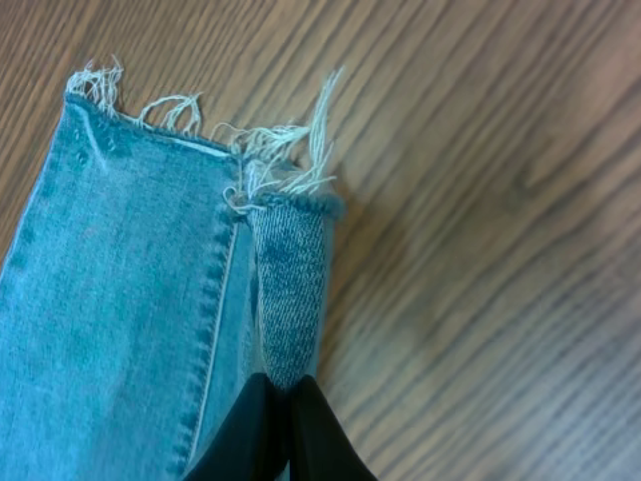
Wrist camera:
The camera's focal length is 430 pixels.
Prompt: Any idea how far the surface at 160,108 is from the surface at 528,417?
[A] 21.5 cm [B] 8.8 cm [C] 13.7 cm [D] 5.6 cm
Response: A

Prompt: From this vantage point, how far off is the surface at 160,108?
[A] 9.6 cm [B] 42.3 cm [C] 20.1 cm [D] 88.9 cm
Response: C

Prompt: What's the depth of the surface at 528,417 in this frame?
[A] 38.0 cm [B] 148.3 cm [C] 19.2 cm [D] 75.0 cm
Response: C

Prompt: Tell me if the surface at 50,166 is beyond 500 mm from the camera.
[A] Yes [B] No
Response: B

